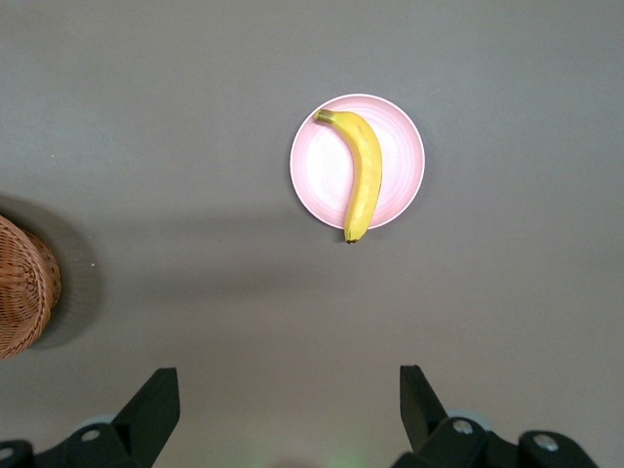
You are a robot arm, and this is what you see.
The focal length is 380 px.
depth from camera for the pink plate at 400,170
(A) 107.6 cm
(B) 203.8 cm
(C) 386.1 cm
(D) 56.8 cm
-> (D) 56.8 cm
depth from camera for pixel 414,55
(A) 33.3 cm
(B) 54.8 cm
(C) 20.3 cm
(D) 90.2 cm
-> (B) 54.8 cm
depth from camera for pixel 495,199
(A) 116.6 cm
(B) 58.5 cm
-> (B) 58.5 cm
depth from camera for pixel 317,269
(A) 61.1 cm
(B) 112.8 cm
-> (A) 61.1 cm
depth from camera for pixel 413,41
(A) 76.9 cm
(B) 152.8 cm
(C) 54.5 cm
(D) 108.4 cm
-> (C) 54.5 cm
